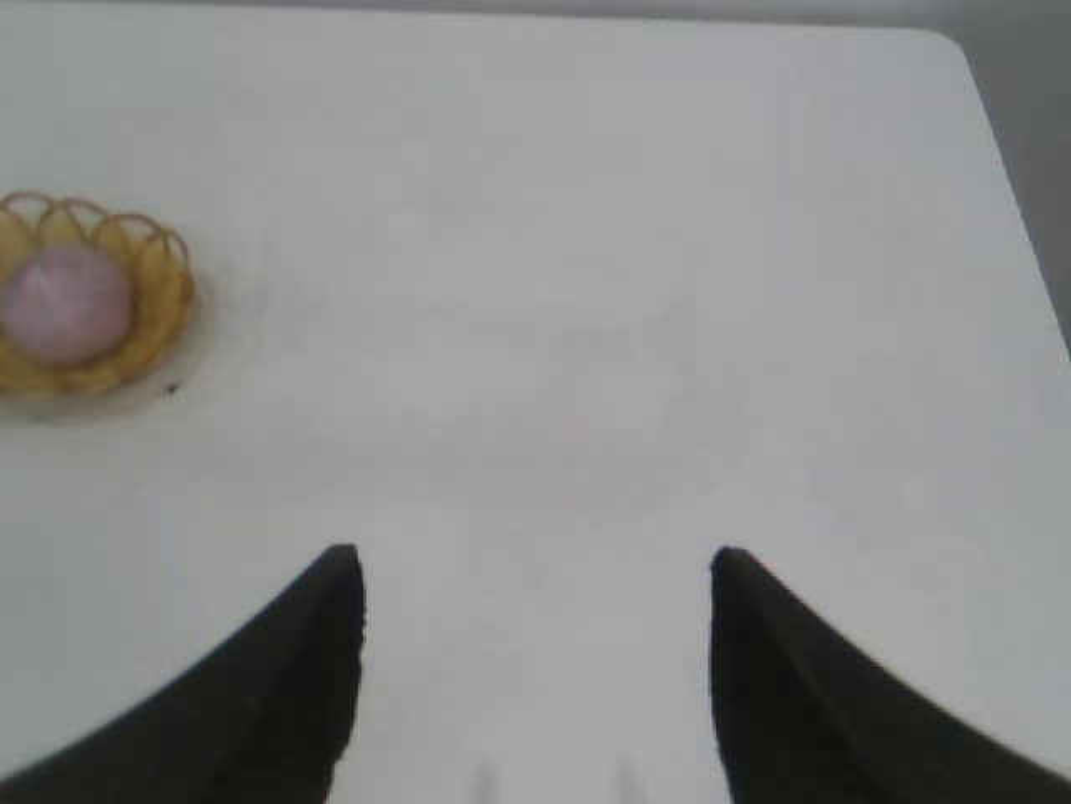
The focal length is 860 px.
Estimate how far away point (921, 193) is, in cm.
53.7
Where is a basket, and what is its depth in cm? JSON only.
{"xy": [161, 310], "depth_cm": 46.6}
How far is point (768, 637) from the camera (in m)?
0.097
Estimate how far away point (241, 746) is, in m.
0.073
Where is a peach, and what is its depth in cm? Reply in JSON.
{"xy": [66, 305], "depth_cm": 43.6}
